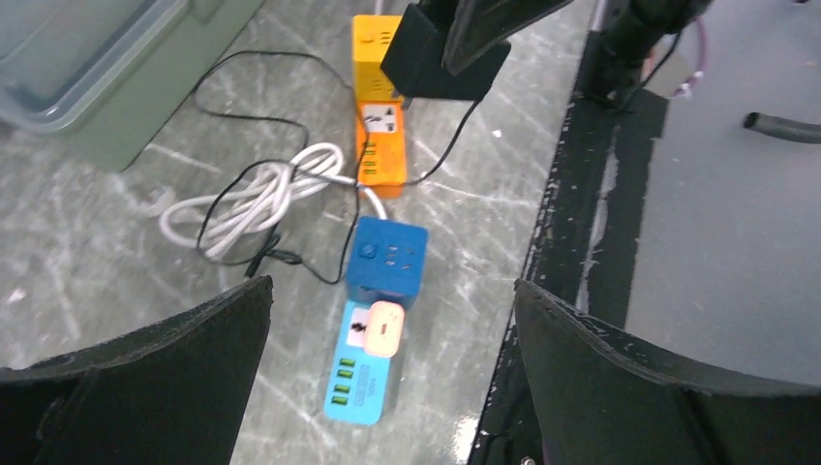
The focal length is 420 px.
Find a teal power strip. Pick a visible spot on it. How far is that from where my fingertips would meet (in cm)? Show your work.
Where the fingertips would meet: pixel (392, 284), depth ≈ 14.9 cm
Teal power strip: pixel (357, 385), depth ≈ 35.7 cm
Forward = object depth − fingertip depth = 35.7 − 14.9 = 20.8 cm
Right of the fingertips ≈ -3.8 cm
Down from the fingertips ≈ 11.1 cm
Straight-line distance = √(forward² + right² + down²) = √(20.8² + (-3.8)² + 11.1²) = 23.9 cm
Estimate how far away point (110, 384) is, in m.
0.068
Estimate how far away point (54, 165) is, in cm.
41.4
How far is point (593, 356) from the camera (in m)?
0.084
